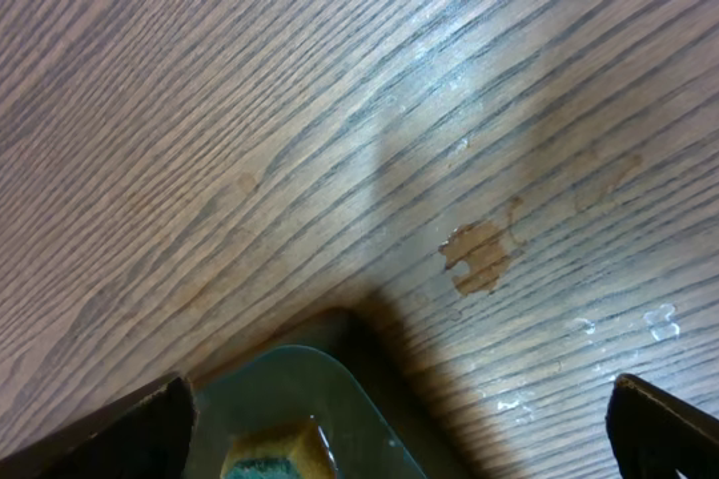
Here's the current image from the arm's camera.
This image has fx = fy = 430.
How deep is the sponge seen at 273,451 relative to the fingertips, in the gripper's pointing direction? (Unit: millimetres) 79 millimetres.
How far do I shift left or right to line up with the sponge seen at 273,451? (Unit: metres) 0.063 metres to the left.
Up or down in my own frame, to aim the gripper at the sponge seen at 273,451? Down.
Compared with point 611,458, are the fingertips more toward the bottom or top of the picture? Top.
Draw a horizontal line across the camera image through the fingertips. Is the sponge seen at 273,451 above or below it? Below.
